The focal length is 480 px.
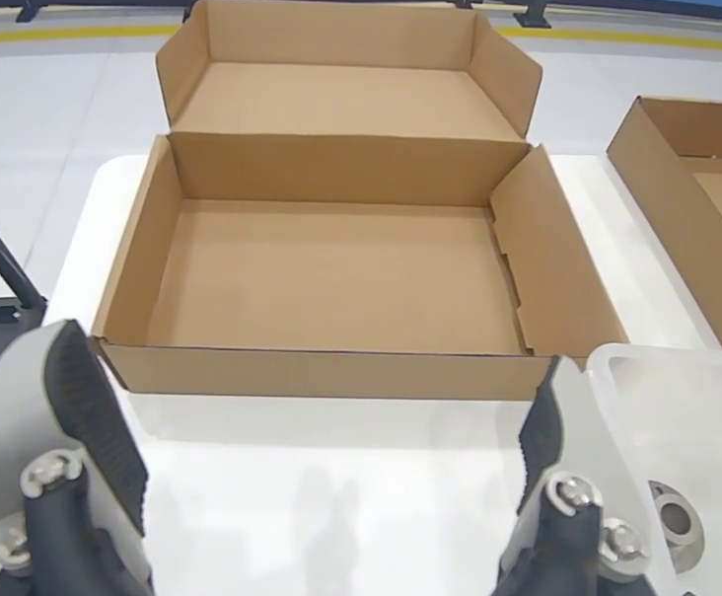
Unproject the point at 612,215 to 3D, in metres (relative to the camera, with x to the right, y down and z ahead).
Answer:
(0.237, -0.077, 0.490)

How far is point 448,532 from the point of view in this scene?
282mm

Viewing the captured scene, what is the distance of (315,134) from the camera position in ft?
1.33

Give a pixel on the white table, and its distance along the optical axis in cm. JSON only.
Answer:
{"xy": [301, 426], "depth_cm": 31.0}

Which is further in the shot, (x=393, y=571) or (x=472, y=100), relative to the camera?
(x=472, y=100)

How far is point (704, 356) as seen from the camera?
0.29 m

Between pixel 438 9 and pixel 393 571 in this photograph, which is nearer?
pixel 393 571

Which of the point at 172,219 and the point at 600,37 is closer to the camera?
the point at 172,219

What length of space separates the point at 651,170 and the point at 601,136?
1293 mm

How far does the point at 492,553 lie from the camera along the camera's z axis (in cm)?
27.8

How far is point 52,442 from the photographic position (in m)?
0.08

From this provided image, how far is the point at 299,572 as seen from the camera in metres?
0.26

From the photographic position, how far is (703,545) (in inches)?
11.58

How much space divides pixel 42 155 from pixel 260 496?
1.55m

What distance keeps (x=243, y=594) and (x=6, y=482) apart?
0.22 metres

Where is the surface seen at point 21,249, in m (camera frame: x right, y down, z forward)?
(-0.905, -0.138, 1.149)

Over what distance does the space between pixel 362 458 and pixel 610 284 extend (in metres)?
0.27

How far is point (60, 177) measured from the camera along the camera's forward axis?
1328 mm
